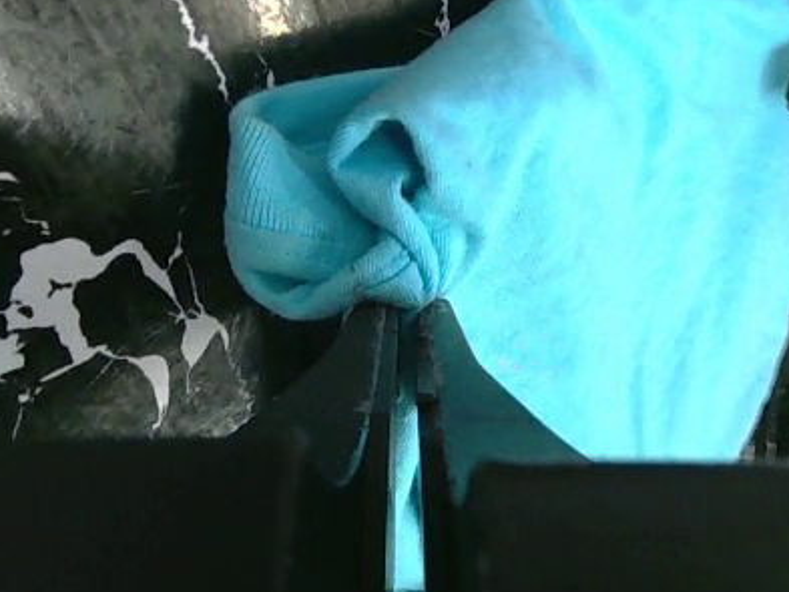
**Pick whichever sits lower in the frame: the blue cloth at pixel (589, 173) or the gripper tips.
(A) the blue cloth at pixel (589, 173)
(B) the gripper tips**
B

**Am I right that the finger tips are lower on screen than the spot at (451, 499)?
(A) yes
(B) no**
B

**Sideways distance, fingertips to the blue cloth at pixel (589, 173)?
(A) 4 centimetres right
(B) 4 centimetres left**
A

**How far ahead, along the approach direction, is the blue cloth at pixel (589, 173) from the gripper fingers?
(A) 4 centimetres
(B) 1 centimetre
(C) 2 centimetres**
A

